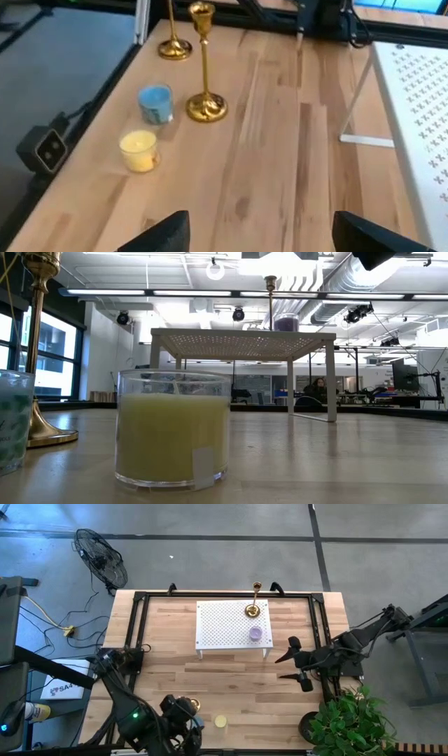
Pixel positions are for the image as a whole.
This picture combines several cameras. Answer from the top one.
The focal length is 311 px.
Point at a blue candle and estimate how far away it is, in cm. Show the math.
Pixel: (154, 103)
Opposite edges: (155, 85), (155, 124)
Size in the image = 124 − 85 = 39 px
Real size ≈ 6.0 cm
Depth = focal length × real size / size in the image = 311 × 6.0 / 39 = 47.8 cm
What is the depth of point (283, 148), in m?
0.46
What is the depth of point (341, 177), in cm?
42.9
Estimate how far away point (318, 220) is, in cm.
38.5
